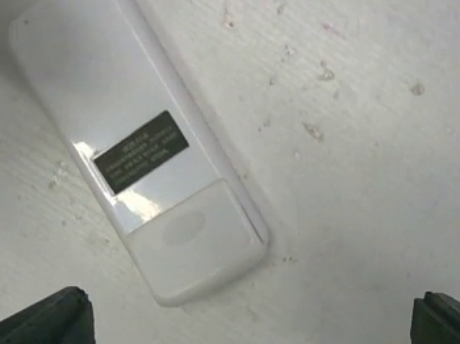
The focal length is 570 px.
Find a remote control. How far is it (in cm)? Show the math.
Location: (137, 138)
Edges: (81, 170), (195, 104)
Span in the image = √((195 - 81)² + (170 - 104)²) = 132 px
Real span ≈ 5.3 cm
Distance from the camera = focal length × real span / span in the image = 570 × 5.3 / 132 = 22.9 cm
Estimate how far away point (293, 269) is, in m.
0.243
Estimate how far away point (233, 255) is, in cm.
22.7
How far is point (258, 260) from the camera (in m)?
0.231
